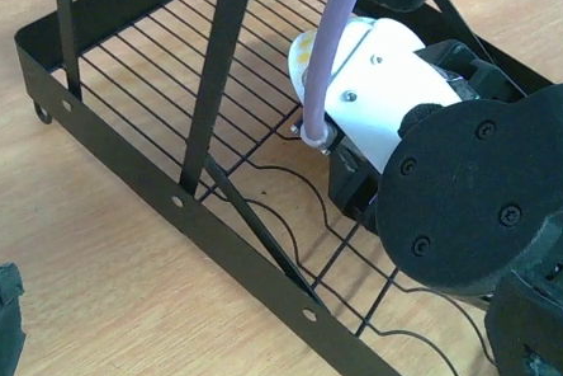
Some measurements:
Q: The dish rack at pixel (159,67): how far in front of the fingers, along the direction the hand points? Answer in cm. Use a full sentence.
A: The gripper's remaining advance to be level with the dish rack at pixel (159,67) is 32.0 cm.
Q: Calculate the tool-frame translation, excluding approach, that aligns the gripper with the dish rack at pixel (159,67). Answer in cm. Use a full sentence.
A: The alignment correction needed for the dish rack at pixel (159,67) in the tool frame is 8.3 cm left and 6.9 cm down.
